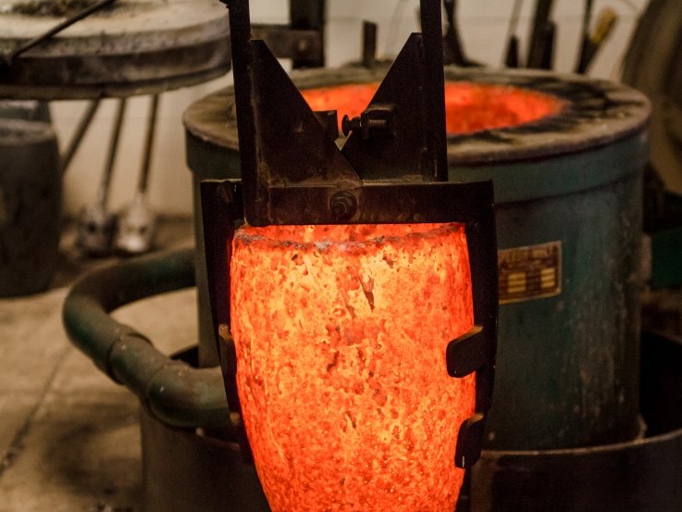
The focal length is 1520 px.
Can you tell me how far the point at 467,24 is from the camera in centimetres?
501

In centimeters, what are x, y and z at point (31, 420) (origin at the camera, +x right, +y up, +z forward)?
(-73, -39, 359)

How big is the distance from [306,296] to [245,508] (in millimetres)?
1291

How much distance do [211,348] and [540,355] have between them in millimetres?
576

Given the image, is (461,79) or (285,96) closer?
(285,96)

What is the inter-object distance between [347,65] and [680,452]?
3.83 feet

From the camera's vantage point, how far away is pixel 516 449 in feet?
8.51

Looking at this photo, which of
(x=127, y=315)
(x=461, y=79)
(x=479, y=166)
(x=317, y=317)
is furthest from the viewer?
(x=127, y=315)

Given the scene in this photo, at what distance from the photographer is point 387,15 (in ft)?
16.3

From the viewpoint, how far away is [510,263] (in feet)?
8.08

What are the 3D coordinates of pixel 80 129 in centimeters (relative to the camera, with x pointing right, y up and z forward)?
(-85, 41, 496)

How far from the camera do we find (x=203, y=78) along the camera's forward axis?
2731mm

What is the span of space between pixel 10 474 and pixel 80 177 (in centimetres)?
215

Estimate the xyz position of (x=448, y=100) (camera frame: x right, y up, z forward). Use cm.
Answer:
(21, 30, 297)

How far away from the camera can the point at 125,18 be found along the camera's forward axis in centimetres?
271

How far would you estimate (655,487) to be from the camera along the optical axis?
8.59 ft

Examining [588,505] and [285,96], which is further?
[588,505]

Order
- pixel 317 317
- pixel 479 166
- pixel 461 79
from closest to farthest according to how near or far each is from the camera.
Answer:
pixel 317 317, pixel 479 166, pixel 461 79

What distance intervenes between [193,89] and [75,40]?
9.28ft

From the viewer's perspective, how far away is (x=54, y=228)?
4.54 metres

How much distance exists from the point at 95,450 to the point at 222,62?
41.7 inches

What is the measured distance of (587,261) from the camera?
2.55 m

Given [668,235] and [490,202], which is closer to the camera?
[490,202]
